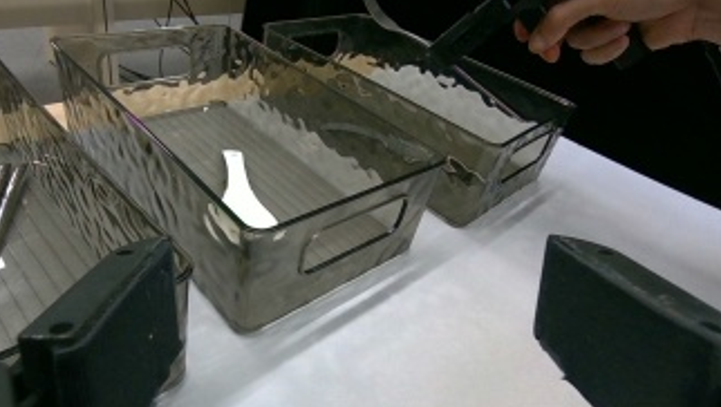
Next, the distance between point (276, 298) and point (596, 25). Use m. Straight line: 0.303 m.
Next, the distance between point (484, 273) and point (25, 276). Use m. Straight line: 0.293 m.
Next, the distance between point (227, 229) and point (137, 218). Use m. Straight line: 0.041 m.
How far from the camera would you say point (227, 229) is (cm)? Looks like 23.1 cm.
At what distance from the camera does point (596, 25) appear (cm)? About 37.3 cm from the camera.
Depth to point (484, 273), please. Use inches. 13.9 in or so.
